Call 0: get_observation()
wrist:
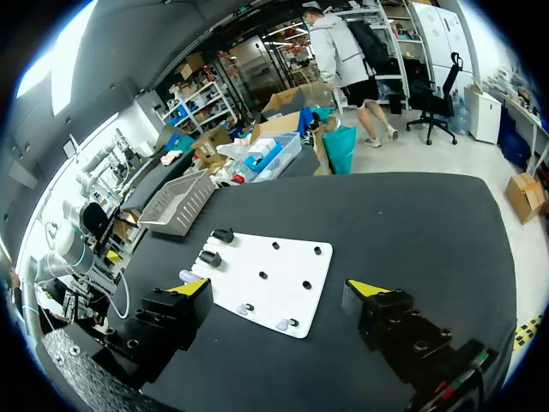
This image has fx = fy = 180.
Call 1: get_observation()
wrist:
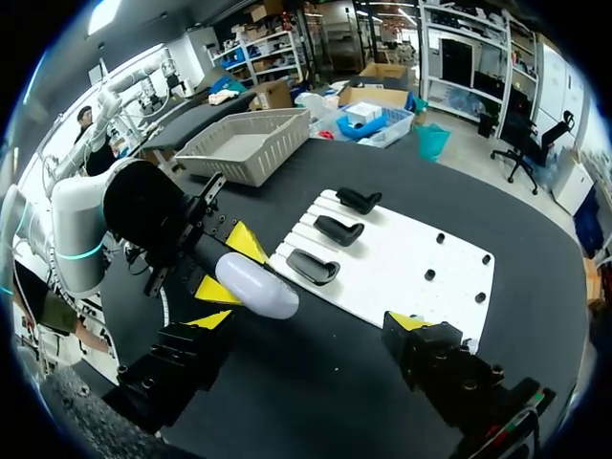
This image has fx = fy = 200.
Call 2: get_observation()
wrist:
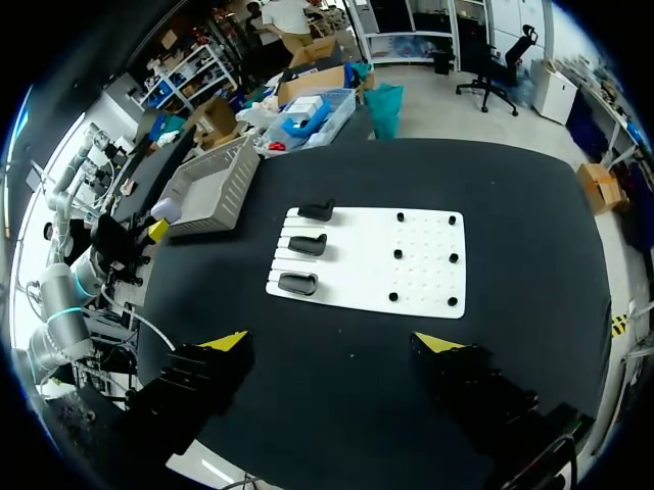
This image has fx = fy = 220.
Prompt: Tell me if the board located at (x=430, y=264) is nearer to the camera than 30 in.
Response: Yep.

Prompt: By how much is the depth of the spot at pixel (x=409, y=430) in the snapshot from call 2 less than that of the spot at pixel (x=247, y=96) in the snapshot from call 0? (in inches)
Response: 114.4 in.

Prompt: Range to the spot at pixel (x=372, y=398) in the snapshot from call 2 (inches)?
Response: Around 9.4 in.

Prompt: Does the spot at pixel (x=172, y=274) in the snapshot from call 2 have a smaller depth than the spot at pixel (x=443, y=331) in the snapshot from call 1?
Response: Nope.

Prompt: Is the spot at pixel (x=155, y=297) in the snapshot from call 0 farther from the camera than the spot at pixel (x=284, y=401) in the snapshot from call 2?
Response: Nope.

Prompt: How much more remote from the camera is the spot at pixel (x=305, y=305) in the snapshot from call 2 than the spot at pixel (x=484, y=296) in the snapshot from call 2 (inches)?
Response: Around 3.1 in.

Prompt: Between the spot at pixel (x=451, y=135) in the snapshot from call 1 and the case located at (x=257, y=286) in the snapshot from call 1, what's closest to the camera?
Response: The case located at (x=257, y=286) in the snapshot from call 1.

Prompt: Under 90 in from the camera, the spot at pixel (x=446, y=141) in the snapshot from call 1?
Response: Yep.

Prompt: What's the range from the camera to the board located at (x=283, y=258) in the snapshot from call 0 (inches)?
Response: Around 12.1 in.

